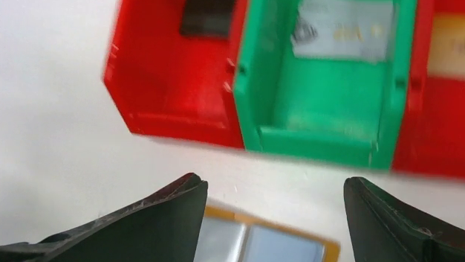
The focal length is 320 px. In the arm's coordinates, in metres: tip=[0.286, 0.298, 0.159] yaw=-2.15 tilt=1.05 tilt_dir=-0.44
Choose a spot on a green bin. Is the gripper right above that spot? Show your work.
Green bin: pixel (319, 106)
Going straight down, the gripper lands at: (316, 190)
Offset right in the image ≈ 0.005 m
Offset up in the image ≈ 0.077 m
Image right, in the arm's axes = (cos(yaw), sin(yaw)) = (cos(-2.15), sin(-2.15)) = (-0.547, -0.837)
Image up, in the arm's axes = (-sin(yaw), cos(yaw)) = (0.837, -0.547)
Move = offset right * image right + offset up * image up = 0.005 * (-0.547, -0.837) + 0.077 * (0.837, -0.547) = (0.062, -0.046) m
Target = tip + move = (0.286, 0.298) + (0.062, -0.046) = (0.348, 0.252) m
Length of the move = sqrt(0.062^2 + (-0.046)^2) = 0.077 m
Lined up (within 0.02 m)? 0.077 >= 0.02, so no
